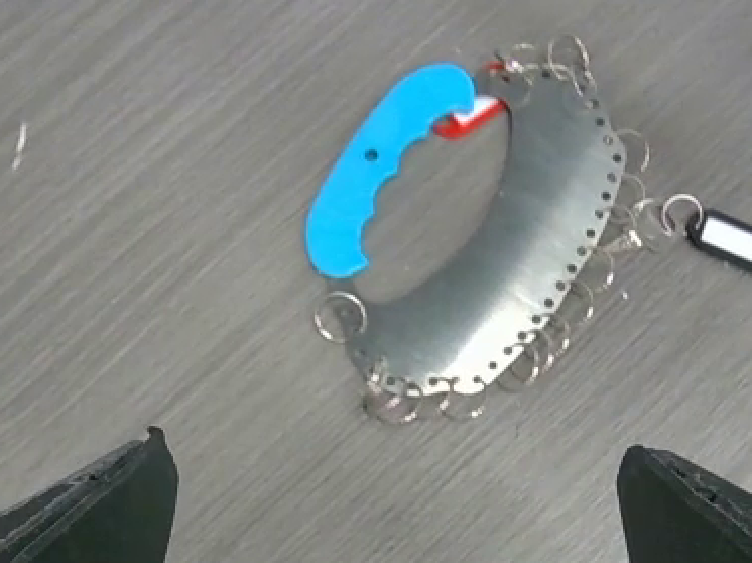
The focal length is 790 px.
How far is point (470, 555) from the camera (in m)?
0.341
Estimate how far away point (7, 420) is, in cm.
35.2
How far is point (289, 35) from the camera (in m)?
0.381
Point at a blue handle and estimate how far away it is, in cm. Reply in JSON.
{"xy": [428, 93], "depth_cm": 36.9}
